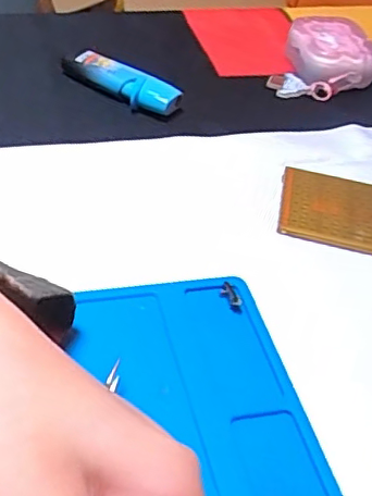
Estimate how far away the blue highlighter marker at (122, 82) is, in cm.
38.5
